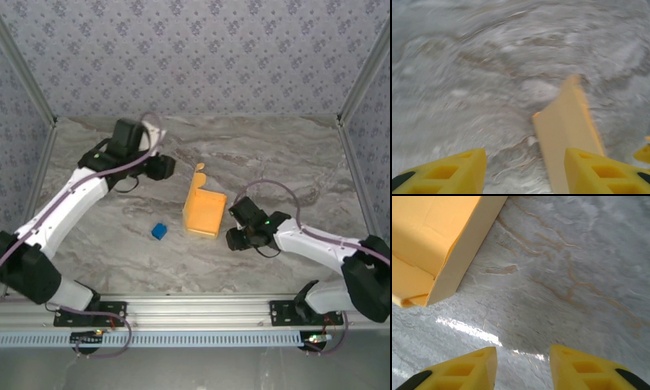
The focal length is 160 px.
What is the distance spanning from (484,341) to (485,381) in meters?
0.06

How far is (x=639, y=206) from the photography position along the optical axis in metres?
0.10

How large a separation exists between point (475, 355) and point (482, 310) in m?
0.05

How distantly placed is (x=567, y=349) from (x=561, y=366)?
0.050 ft

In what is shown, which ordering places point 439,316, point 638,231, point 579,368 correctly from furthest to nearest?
point 439,316 > point 638,231 > point 579,368

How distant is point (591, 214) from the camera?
4.19 inches

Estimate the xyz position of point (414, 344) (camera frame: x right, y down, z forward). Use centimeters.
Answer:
(-9.3, 4.4, 13.4)

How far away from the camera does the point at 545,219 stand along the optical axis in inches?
4.37

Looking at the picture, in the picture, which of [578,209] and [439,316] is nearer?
[578,209]

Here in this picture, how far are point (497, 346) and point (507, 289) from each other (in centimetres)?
4.6

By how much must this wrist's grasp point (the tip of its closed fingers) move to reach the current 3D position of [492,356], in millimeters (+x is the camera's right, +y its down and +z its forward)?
(-16, -2, -11)

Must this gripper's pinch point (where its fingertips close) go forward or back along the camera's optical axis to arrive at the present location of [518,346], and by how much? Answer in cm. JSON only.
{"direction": "forward", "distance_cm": 2.9}

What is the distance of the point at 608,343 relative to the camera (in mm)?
112

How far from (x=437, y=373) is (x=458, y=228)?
0.10 meters

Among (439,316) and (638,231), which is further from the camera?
(439,316)

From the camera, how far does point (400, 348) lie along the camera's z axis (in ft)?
0.45

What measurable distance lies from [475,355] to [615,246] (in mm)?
111

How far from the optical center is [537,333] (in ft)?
0.39

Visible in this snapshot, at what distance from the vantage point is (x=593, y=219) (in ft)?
0.35

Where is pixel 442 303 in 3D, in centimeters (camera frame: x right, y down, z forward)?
(-6.4, 0.8, 12.7)

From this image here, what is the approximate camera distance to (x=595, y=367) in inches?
2.69

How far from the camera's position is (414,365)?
0.447 ft

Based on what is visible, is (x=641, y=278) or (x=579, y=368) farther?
(x=641, y=278)

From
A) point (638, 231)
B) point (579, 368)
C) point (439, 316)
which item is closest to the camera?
point (579, 368)

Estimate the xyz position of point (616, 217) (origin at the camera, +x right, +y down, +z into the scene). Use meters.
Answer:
(0.064, -0.051, 0.105)

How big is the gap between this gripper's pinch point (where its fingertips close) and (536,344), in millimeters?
29

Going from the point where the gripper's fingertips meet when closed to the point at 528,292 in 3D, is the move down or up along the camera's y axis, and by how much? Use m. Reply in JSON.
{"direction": "up", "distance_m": 0.036}
